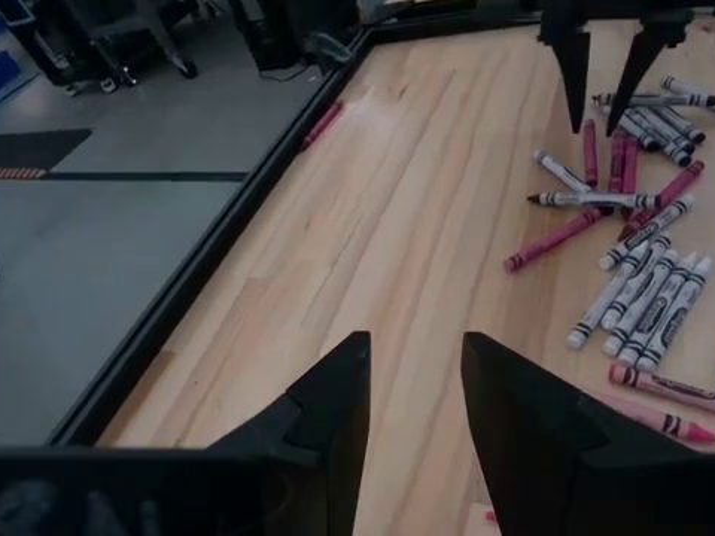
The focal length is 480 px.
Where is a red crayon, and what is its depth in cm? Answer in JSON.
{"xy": [669, 194], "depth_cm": 32.6}
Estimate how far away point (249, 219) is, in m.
0.45
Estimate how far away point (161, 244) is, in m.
1.98
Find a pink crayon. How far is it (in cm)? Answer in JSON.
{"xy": [630, 170], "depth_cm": 35.0}
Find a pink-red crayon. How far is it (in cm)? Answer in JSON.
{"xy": [580, 224], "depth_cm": 33.1}
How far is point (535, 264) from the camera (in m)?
0.33
